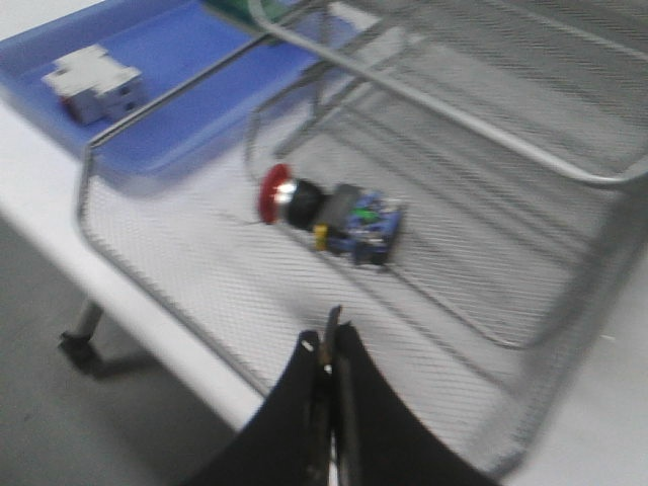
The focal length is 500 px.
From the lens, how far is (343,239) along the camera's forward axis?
0.26 metres

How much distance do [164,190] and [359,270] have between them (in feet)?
0.59

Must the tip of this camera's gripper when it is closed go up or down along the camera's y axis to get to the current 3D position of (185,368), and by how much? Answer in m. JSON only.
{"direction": "down", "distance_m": 0.057}

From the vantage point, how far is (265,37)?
0.36m

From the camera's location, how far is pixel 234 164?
0.45m

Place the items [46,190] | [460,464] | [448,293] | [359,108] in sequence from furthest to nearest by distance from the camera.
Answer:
[359,108] → [46,190] → [448,293] → [460,464]

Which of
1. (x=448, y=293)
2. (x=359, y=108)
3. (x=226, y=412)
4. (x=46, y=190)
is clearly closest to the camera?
(x=226, y=412)

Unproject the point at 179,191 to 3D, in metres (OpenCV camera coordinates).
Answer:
(-0.121, -0.034, 0.427)

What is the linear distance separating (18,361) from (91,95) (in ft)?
3.11

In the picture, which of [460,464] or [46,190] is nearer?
[460,464]

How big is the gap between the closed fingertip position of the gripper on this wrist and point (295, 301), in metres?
0.25

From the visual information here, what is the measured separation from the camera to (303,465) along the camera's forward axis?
2.56 inches

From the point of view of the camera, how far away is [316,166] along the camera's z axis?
454mm

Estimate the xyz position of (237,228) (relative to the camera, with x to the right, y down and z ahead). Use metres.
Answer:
(-0.068, -0.003, 0.405)

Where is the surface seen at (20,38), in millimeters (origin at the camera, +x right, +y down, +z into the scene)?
(-304, -195, 508)

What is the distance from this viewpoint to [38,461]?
1011mm

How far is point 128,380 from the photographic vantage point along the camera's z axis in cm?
112.5

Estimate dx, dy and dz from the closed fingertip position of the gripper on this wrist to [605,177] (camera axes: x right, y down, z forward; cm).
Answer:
(12.7, -5.6, 11.4)

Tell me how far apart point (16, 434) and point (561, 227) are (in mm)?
1129

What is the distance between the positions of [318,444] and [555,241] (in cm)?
38.0

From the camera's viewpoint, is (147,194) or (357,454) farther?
(147,194)

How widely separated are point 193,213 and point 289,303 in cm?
11.8

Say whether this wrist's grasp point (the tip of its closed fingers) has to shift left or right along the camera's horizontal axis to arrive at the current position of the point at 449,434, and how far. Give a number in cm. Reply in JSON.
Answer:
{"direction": "right", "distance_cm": 7.6}

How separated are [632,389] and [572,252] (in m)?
0.11

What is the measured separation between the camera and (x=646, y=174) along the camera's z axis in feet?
0.73

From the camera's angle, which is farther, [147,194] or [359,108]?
[359,108]

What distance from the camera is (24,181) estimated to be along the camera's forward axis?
424 mm
